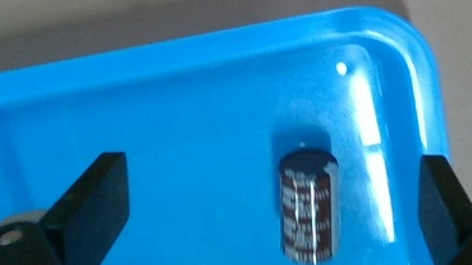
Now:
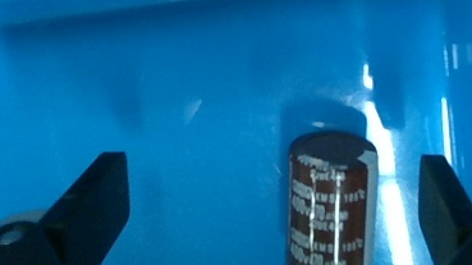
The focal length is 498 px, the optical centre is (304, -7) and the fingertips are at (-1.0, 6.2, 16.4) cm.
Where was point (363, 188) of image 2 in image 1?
[328, 189]
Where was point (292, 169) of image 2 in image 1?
[281, 178]
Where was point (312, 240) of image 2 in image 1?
[297, 223]
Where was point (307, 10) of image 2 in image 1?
[284, 71]
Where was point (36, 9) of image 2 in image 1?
[86, 90]
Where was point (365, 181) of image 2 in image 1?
[328, 184]
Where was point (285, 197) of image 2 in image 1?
[278, 193]
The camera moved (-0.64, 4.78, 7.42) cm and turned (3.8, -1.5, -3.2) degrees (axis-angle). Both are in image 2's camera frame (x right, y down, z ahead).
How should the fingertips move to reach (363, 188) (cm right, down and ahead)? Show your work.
Match in image 1: (328, 189)
Lens distortion: small
With the camera's turn undone = (328, 189) rotated by (-3.8, 1.5, 3.2) degrees = (330, 230)
Shift in y = 230 - 188 = 42 px
Pixels from centre = 230 - (-7) = 237 px
Depth = (focal length × move down - pixels from centre × move ahead) / shift = (498 × 4.78 - 237 × 7.42) / 42 = (2380.44 - 1758.54) / 42 = 621.9 / 42 = 14.8 cm
Right of the camera = (x - centre x) × depth / focal length = (363 - 304) × 14.8 / 498 = 1.8 cm
Down from the camera = (y - centre y) × depth / focal length = (188 - (-7)) × 14.8 / 498 = 5.8 cm
From the fingertips = (right, down, depth) - fingertips = (1.8, 5.8, 14.8) - (-1.0, 6.2, 16.4) = (2.8, -0.4, -1.6) cm
Between the fingers? maybe
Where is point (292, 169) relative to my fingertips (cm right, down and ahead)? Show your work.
Match in image 1: (281, 178)
Lens distortion: small
With the camera's turn undone = (281, 178) rotated by (-3.8, 1.5, 3.2) degrees = (282, 215)
Shift in y = 215 - 169 = 46 px
Pixels from centre = 215 - (-7) = 222 px
Depth = (focal length × move down - pixels from centre × move ahead) / shift = (498 × 4.78 - 222 × 7.42) / 46 = (2380.44 - 1647.24) / 46 = 733.2 / 46 = 15.9 cm
Right of the camera = (x - centre x) × depth / focal length = (292 - 304) × 15.9 / 498 = -0.4 cm
Down from the camera = (y - centre y) × depth / focal length = (169 - (-7)) × 15.9 / 498 = 5.6 cm
From the fingertips = (right, down, depth) - fingertips = (-0.4, 5.6, 15.9) - (-1.0, 6.2, 16.4) = (0.6, -0.6, -0.5) cm
Between the fingers? yes
